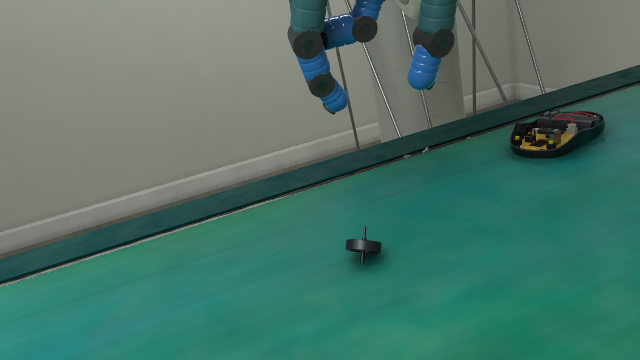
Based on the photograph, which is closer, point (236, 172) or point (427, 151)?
point (427, 151)

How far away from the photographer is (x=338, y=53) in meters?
1.004

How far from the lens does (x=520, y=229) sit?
0.370m

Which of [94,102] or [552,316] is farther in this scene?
[94,102]

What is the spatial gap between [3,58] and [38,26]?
20.0 centimetres

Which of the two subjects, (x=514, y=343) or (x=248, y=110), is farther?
(x=248, y=110)

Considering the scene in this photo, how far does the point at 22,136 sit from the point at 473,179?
8.127 ft

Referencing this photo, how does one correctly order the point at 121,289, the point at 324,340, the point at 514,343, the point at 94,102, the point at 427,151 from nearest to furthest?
the point at 514,343
the point at 324,340
the point at 121,289
the point at 427,151
the point at 94,102

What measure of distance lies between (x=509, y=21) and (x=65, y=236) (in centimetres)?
263.6

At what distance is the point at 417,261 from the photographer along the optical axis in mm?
357

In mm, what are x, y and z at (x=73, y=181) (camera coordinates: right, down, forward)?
(-1154, 7, 2586)

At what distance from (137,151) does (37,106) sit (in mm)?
467

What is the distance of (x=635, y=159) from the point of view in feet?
1.437

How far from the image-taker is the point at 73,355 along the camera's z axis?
0.331m

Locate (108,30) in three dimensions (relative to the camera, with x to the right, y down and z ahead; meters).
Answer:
(-0.943, -0.666, 2.463)

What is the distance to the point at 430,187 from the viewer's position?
1.518 ft

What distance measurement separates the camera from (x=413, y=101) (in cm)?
94.8

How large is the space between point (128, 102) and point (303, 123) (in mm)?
873

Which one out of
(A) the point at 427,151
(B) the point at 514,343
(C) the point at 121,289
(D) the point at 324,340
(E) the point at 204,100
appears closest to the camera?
(B) the point at 514,343

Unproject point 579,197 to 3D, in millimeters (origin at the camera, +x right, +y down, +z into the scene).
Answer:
(186, 13, 397)

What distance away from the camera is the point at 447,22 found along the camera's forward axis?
0.298 m

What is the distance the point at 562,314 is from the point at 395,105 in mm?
700

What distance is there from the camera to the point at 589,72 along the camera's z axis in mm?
2748
